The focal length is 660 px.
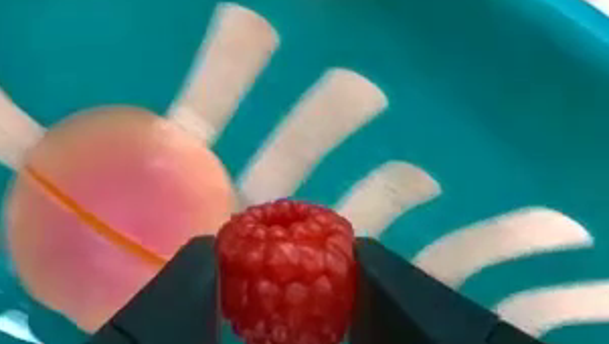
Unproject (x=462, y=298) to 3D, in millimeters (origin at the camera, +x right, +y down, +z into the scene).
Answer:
(19, 15, 83)

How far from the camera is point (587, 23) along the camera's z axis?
124 millimetres

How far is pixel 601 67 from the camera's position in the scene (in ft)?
0.416

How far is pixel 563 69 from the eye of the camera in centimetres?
12.9

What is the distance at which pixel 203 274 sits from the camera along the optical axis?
90 mm

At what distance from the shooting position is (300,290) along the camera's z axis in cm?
9.8

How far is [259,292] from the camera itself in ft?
0.324

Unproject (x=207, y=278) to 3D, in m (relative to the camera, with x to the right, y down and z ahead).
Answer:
(-0.013, 0.014, 0.089)

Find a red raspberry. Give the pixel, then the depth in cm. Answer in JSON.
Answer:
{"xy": [288, 284], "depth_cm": 9.8}

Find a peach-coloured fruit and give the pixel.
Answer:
(106, 213)

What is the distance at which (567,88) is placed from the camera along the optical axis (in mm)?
132

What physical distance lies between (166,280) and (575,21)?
0.086 m

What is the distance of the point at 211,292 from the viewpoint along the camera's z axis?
0.282ft
